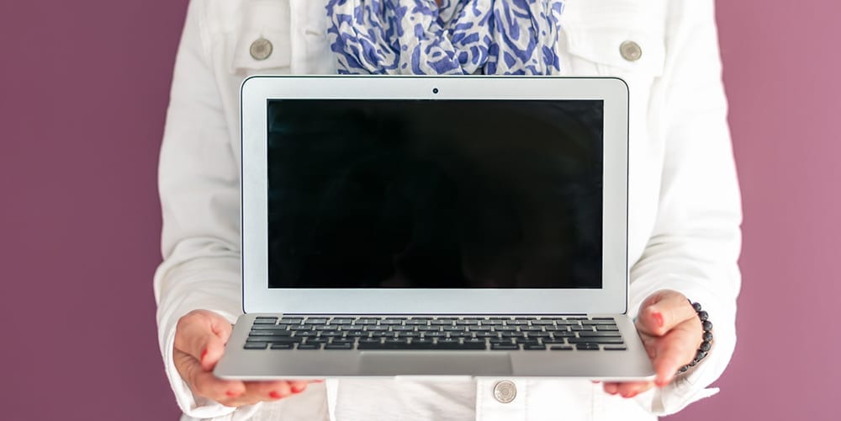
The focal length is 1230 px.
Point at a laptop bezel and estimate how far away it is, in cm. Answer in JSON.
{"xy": [432, 298], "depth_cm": 95.6}
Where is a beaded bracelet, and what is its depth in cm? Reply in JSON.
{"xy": [706, 338], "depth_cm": 93.5}
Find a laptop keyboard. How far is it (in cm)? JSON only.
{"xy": [436, 333], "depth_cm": 92.3}
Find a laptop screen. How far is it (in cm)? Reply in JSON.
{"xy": [434, 193], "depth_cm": 95.1}
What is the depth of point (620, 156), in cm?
94.7
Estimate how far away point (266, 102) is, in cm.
95.0
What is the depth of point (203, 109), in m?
1.088
